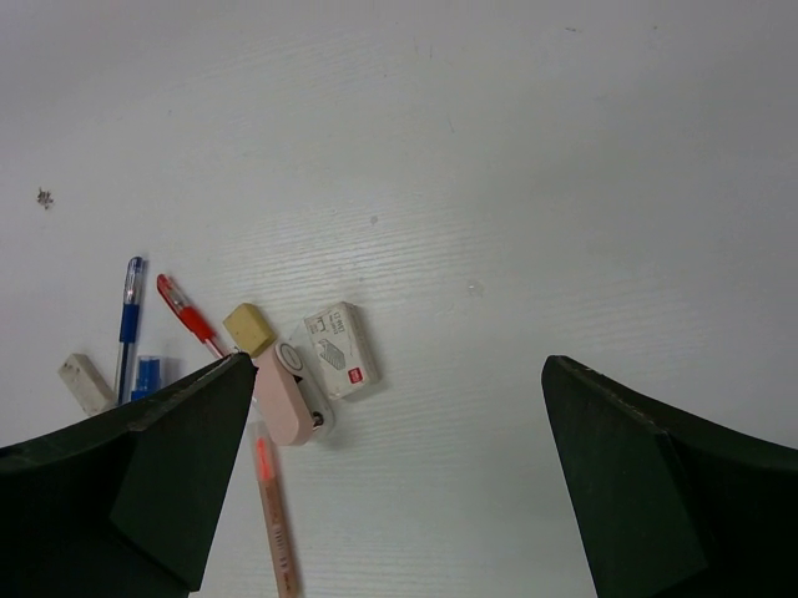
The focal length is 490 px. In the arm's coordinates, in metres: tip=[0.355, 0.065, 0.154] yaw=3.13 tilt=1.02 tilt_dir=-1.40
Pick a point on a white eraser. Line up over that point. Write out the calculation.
White eraser: pixel (339, 349)
Spot straight below the gripper: (472, 364)
Offset right in the image ≈ -0.079 m
Offset up in the image ≈ 0.010 m
Image right, in the arm's axes = (cos(yaw), sin(yaw)) = (cos(3.13), sin(3.13)) = (-1.000, 0.012)
Image up, in the arm's axes = (-sin(yaw), cos(yaw)) = (-0.012, -1.000)
Move = offset right × image right + offset up × image up = -0.079 × (-1.000, 0.012) + 0.010 × (-0.012, -1.000) = (0.079, -0.011) m
New position = tip + move = (0.355, 0.065) + (0.079, -0.011) = (0.434, 0.054) m
Distance to move = √(0.079² + (-0.011)²) = 0.080 m
Lined up already (within 0.02 m)? 0.080 ≥ 0.02, so no
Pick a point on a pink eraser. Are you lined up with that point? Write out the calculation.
Pink eraser: pixel (284, 396)
Spot straight below the gripper: (472, 364)
Offset right in the image ≈ -0.107 m
Offset up in the image ≈ -0.018 m
Image right, in the arm's axes = (cos(yaw), sin(yaw)) = (cos(3.13), sin(3.13)) = (-1.000, 0.012)
Image up, in the arm's axes = (-sin(yaw), cos(yaw)) = (-0.012, -1.000)
Move = offset right × image right + offset up × image up = -0.107 × (-1.000, 0.012) + (-0.018) × (-0.012, -1.000) = (0.107, 0.017) m
New position = tip + move = (0.355, 0.065) + (0.107, 0.017) = (0.462, 0.082) m
Distance to move = √(0.107² + 0.017²) = 0.108 m
Lined up (within 0.02 m)? 0.108 ≥ 0.02, so no
